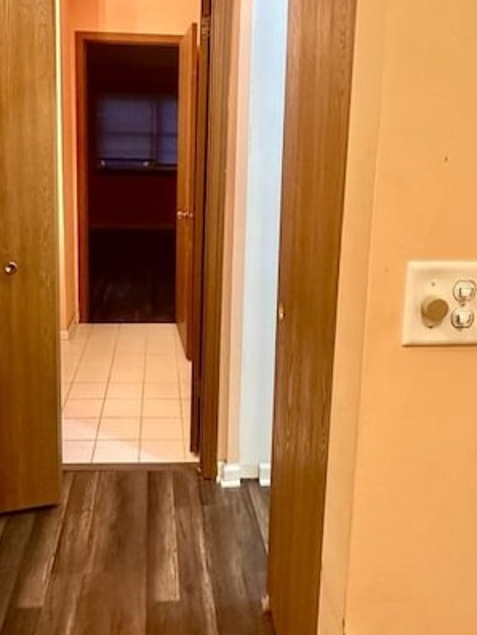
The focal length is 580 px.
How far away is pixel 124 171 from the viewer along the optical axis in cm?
742

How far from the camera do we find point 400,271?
0.86 meters

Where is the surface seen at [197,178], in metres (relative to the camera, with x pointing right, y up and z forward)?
(-0.19, 0.65, 2.58)

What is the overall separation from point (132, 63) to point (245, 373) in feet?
18.0

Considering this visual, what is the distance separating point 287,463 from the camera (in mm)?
1705

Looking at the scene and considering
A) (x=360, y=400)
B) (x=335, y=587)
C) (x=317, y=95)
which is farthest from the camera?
(x=317, y=95)

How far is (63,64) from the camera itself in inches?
146

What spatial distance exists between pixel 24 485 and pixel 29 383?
0.43 m

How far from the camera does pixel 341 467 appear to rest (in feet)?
3.40

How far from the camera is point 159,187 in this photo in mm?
7583

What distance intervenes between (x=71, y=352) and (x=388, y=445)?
3292 millimetres

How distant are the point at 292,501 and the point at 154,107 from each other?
269 inches

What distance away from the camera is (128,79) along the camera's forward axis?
727cm

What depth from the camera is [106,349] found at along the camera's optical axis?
4.04m

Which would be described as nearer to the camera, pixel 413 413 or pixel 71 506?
pixel 413 413

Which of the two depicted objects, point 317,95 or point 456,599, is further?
point 317,95

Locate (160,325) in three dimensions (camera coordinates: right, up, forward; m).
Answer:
(-0.63, -0.03, 4.60)

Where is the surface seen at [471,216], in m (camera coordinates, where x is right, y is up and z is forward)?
(0.34, 0.15, 0.86)

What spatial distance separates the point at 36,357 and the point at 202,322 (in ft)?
2.37

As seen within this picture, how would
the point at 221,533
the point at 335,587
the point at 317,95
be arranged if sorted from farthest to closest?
the point at 221,533, the point at 317,95, the point at 335,587

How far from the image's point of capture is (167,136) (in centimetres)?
758

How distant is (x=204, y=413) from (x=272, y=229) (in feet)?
2.86

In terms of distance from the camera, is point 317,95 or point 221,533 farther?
point 221,533
